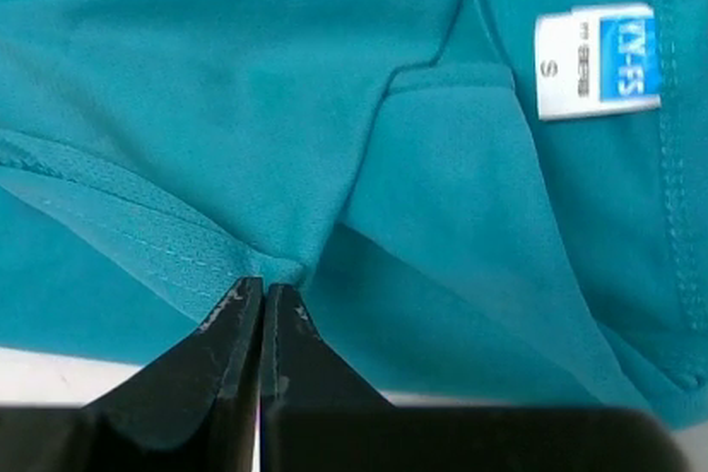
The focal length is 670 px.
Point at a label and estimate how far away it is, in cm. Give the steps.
Position in the image: (597, 67)
Edge pixels: (592, 7), (601, 114)
Apparent span = sqrt((601 - 592)**2 + (114 - 7)**2) = 107 px
Actual span ~ 2.6 cm
Depth = focal length * actual span / apparent span = 670 * 2.6 / 107 = 16.3 cm
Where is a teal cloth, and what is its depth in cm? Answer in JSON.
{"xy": [89, 64], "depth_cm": 21.3}
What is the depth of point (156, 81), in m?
0.21
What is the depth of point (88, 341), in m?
0.24
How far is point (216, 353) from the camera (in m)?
0.10
